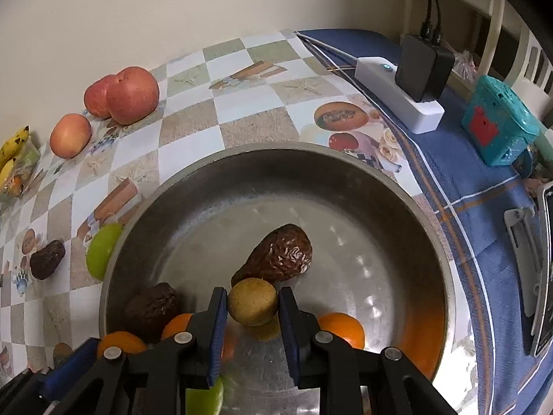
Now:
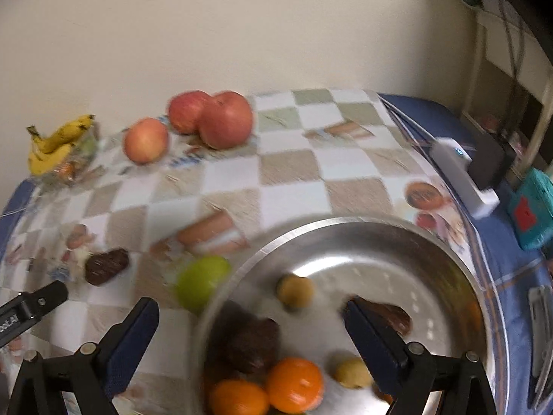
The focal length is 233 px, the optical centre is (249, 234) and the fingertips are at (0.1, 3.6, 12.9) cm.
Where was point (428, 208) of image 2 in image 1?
[346, 127]
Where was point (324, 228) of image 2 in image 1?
[202, 169]
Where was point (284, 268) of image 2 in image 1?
[178, 222]
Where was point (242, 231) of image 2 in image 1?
[142, 194]
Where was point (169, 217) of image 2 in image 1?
[89, 199]
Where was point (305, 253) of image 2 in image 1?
[194, 201]
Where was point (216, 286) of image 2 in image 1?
[111, 252]
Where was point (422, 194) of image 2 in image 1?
[338, 115]
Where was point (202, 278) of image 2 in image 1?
[102, 247]
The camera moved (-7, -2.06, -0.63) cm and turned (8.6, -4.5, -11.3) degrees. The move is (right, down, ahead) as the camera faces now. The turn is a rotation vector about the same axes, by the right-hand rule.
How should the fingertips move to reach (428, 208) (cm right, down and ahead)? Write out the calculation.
In image 1: (346, 127)
Lens distortion: too large to triangulate
Depth by eye: about 18.7 cm
Right of the camera: about 18.5 cm
Down from the camera: about -2.7 cm
From the fingertips = (right, down, depth) - fingertips = (18.5, -2.7, 18.7) - (0.1, 3.6, 12.9) = (18.4, -6.3, 5.8) cm
Is that point where the fingertips would close? no
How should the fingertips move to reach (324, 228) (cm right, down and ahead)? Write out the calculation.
In image 1: (202, 169)
Lens distortion: small
Without the rotation = (202, 169) rotated by (-8.6, 4.5, 11.3) degrees = (232, 200)
Disparity in x = 232 - 324 = -92 px
Pixels from centre = 232 - 249 = -17 px
Depth = (focal length * move right - pixels from centre * move ahead) / disparity = (233 * (-7) - (-17) * (-0.63)) / (-92) = (-1631 - 10.71) / (-92) = -1641.71 / (-92) = 17.8 cm
Right of the camera: about 5.9 cm
Down from the camera: about -0.4 cm
From the fingertips = (right, down, depth) - fingertips = (5.9, -0.4, 17.8) - (0.1, 3.6, 12.9) = (5.8, -4.0, 4.9) cm
Is that point where the fingertips would close? no
